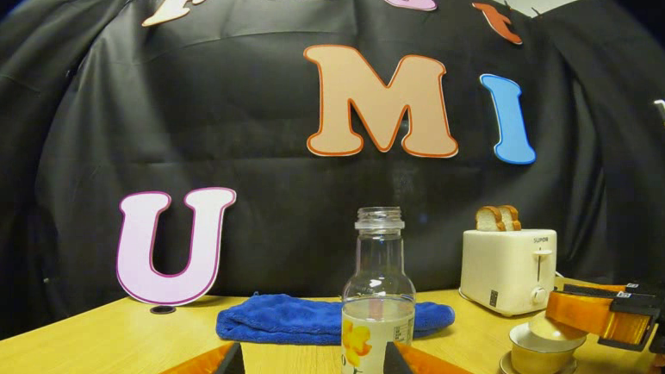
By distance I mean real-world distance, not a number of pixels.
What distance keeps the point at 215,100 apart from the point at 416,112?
0.458m

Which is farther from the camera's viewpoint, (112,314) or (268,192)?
(268,192)

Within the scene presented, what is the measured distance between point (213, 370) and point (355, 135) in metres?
0.548

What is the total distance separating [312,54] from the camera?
23.20 inches

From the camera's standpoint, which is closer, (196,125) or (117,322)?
(117,322)

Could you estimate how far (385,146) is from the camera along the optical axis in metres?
0.588

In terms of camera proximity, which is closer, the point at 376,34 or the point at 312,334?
the point at 312,334

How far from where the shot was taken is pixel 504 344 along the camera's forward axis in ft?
0.815

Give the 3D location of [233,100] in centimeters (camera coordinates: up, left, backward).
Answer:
(23.1, 21.8, -57.6)

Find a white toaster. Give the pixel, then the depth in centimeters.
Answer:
[508, 270], 35.9 centimeters

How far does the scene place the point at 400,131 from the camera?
1.957 ft

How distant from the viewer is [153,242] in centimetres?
48.9

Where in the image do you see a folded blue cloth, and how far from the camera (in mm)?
(291, 317), 349 mm

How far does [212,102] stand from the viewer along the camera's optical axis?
57.2 centimetres

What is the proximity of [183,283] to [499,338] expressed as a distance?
1.838 ft

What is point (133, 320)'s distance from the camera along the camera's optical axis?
0.328 meters

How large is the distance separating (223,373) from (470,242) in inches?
21.60

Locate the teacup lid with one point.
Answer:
(554, 329)

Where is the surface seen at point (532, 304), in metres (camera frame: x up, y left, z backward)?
(-0.198, -0.337, -0.326)

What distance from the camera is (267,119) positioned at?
0.579 meters

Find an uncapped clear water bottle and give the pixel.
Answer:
(378, 317)
